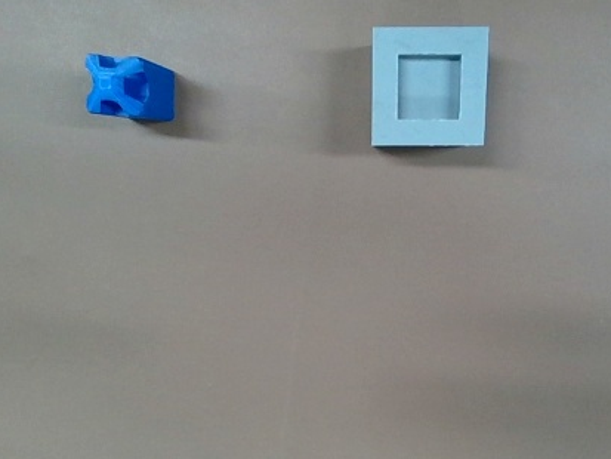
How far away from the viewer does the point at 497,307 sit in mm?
546

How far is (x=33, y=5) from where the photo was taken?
0.551 metres

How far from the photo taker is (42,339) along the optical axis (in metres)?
0.594

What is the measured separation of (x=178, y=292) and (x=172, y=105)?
0.585 feet

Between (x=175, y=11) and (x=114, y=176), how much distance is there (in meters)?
0.163

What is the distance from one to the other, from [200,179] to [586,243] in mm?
376

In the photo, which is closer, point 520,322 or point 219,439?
point 520,322

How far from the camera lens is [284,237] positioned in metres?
0.558

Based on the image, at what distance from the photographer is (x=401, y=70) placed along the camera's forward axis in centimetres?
45.9

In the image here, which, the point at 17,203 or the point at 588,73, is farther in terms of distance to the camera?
the point at 17,203

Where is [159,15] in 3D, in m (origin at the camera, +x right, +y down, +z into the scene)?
(-0.131, -0.192, 0.542)

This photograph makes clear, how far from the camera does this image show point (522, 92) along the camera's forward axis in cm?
51.9

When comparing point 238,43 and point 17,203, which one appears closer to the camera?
point 238,43

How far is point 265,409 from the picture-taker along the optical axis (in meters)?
0.582

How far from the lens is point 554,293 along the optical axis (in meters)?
0.539

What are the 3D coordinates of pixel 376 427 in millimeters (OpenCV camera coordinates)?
(74, 205, 574)

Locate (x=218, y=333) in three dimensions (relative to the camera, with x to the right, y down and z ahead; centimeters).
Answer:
(-8.7, 10.5, 57.7)

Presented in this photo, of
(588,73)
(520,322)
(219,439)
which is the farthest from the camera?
(219,439)

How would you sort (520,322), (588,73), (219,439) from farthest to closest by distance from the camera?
(219,439) → (520,322) → (588,73)

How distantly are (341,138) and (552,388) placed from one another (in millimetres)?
328

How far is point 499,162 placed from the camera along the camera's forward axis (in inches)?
20.81

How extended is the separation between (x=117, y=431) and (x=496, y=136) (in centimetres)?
48.6

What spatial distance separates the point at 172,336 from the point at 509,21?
43.9cm
